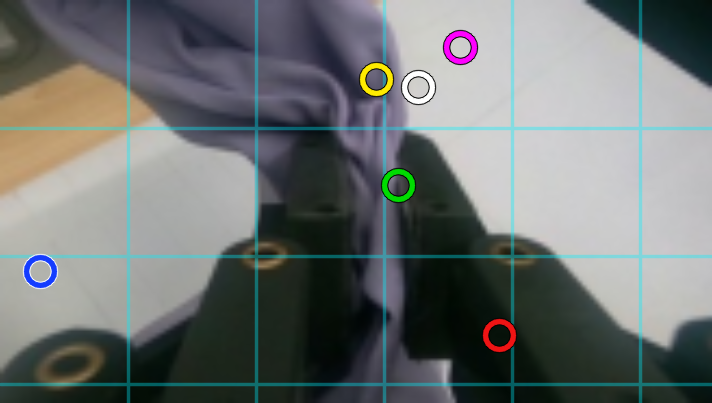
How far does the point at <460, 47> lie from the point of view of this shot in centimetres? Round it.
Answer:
It's roughly 48 cm from the lens.
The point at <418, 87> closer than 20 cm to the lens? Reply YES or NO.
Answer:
NO
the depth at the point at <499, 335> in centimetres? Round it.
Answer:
The camera is 7 cm from the point at <499, 335>.
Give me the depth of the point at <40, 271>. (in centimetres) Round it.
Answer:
I'd say 31 cm.
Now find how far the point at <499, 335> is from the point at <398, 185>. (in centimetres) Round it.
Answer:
My estimate is 4 cm.
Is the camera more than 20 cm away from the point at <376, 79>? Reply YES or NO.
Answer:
NO
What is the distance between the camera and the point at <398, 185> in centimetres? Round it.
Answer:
It's about 10 cm away.
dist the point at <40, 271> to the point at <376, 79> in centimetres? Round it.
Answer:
approx 29 cm
